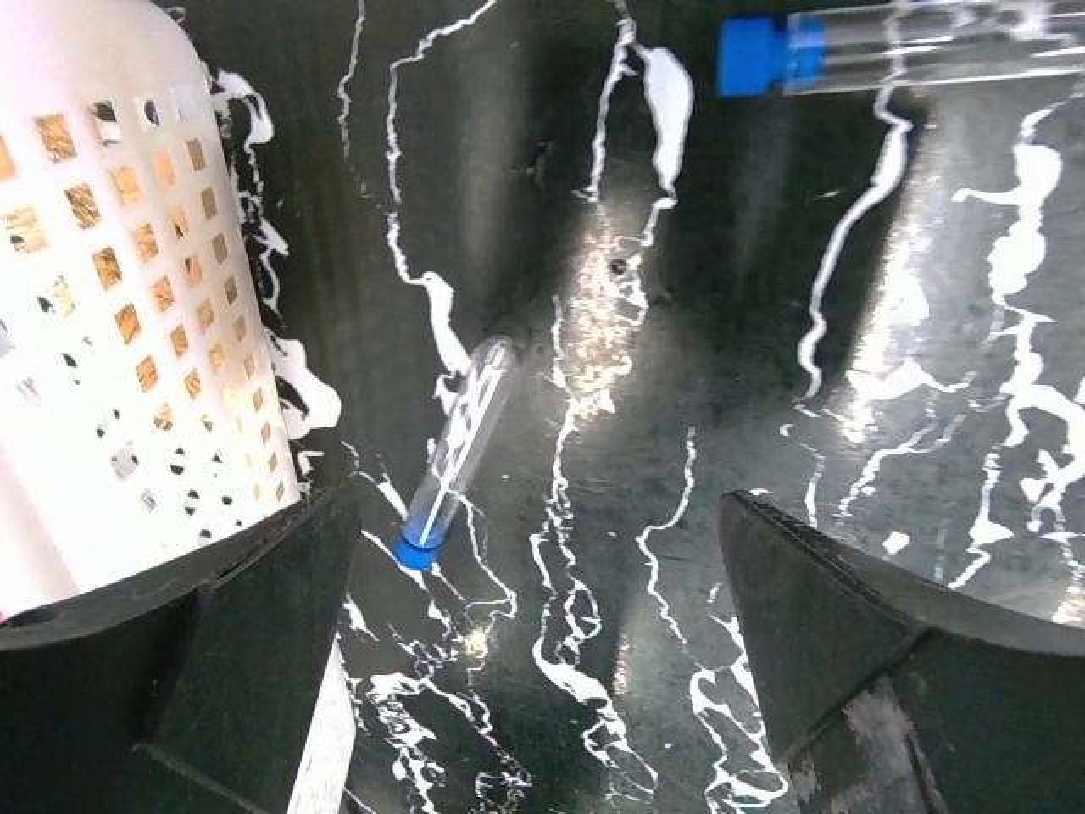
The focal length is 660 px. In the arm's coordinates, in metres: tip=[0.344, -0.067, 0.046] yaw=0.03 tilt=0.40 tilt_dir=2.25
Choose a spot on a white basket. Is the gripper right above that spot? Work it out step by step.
White basket: pixel (144, 448)
Spot straight below the gripper: (571, 418)
Gap right in the picture ≈ -0.086 m
Gap up in the picture ≈ 0.010 m (measured parallel to the ground, though from here the point appears below the landing spot)
Picture right, in the arm's axes = (cos(yaw), sin(yaw)) = (cos(0.03), sin(0.03)) = (1.000, 0.030)
Picture up, in the arm's axes = (-sin(yaw), cos(yaw)) = (-0.030, 1.000)
Move = gap right × picture right + gap up × picture up = -0.086 × (1.000, 0.030) + 0.010 × (-0.030, 1.000) = (-0.086, 0.007) m
New position = tip + move = (0.344, -0.067) + (-0.086, 0.007) = (0.258, -0.060) m
Distance to move = √((-0.086)² + 0.007²) = 0.086 m
Lined up (within 0.02 m)? 0.086 ≥ 0.02, so no
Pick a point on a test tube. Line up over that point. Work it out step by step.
Test tube: pixel (487, 380)
Spot straight below the gripper: (571, 418)
Gap right in the picture ≈ -0.024 m
Gap up in the picture ≈ 0.008 m
Picture right, in the arm's axes = (cos(yaw), sin(yaw)) = (cos(0.03), sin(0.03)) = (1.000, 0.030)
Picture up, in the arm's axes = (-sin(yaw), cos(yaw)) = (-0.030, 1.000)
Move = gap right × picture right + gap up × picture up = -0.024 × (1.000, 0.030) + 0.008 × (-0.030, 1.000) = (-0.024, 0.007) m
New position = tip + move = (0.344, -0.067) + (-0.024, 0.007) = (0.320, -0.060) m
Distance to move = √((-0.024)² + 0.007²) = 0.025 m
Already lined up (within 0.02 m)? 0.025 ≥ 0.02, so no
